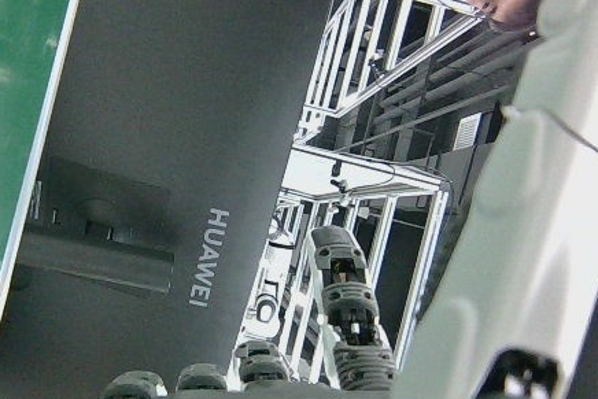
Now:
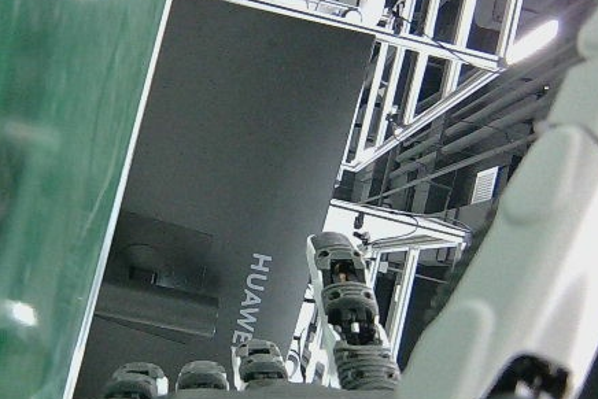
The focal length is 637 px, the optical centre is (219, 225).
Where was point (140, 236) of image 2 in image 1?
[95, 190]
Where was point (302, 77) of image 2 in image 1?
[258, 26]
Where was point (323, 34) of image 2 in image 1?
out of view
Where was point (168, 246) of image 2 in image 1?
[123, 200]
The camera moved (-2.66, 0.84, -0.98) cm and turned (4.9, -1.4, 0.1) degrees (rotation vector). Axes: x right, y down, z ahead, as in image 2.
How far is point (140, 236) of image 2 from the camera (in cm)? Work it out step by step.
Match in image 1: (95, 190)
Lens distortion: small
Without the rotation = (95, 190) rotated by (-4.9, 1.4, -0.1) degrees = (111, 245)
Parallax in x = 111 - 140 = -29 px
Pixels from centre = 111 - 219 = -108 px
Depth = (focal length · move right - pixels from centre · move ahead) / parallax = (637 · (-2.66) - (-108) · (-0.98)) / (-29) = (-1694.42 - 105.84) / (-29) = -1800.26 / (-29) = 62.1 cm
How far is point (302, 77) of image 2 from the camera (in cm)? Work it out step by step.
Match in image 1: (258, 26)
Lens distortion: small
Without the rotation = (258, 26) rotated by (-4.9, 1.4, -0.1) degrees = (272, 84)
Parallax in x = 272 - 302 = -30 px
Pixels from centre = 272 - 219 = 53 px
Depth = (focal length · move right - pixels from centre · move ahead) / parallax = (637 · (-2.66) - 53 · (-0.98)) / (-30) = (-1694.42 - (-51.94)) / (-30) = -1642.48 / (-30) = 54.7 cm
